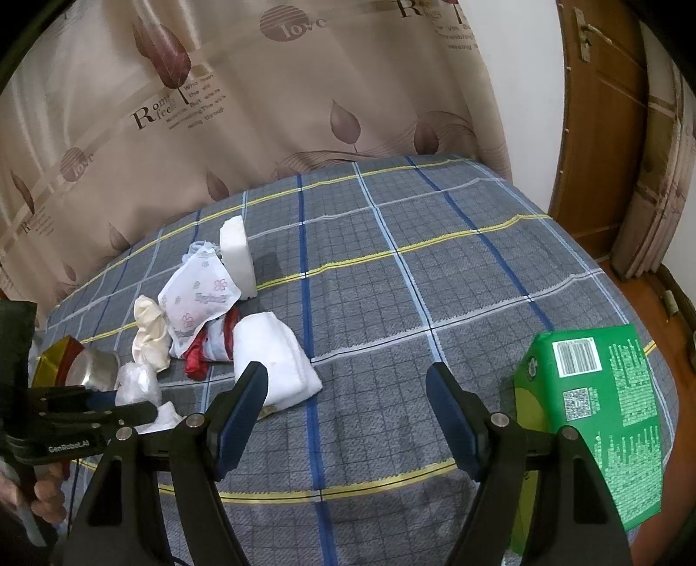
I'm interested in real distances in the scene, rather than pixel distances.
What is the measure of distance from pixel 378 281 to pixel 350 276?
3.1 centimetres

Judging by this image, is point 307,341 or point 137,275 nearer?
point 307,341

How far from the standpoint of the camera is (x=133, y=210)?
0.411 m

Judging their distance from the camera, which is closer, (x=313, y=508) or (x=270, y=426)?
(x=313, y=508)

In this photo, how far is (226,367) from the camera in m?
0.225

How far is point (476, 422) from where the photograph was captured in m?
0.068

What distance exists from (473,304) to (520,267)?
78 mm

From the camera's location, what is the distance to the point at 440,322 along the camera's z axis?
214 millimetres

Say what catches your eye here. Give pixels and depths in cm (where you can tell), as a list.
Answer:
- green box (605, 418)
- curtain (305, 87): 34.6 cm

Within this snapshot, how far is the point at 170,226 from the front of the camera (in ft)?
1.482

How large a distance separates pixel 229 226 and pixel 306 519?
0.900ft

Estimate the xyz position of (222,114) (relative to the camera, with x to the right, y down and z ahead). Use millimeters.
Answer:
(-201, -294, 327)

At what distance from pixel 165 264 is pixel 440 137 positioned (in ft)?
1.881

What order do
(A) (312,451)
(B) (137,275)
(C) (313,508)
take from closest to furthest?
1. (C) (313,508)
2. (A) (312,451)
3. (B) (137,275)

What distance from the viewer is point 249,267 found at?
0.827 feet

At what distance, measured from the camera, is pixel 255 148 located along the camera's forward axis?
1.331ft

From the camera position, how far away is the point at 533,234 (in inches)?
10.05

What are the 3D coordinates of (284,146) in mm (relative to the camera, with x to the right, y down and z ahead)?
(-112, -269, 422)
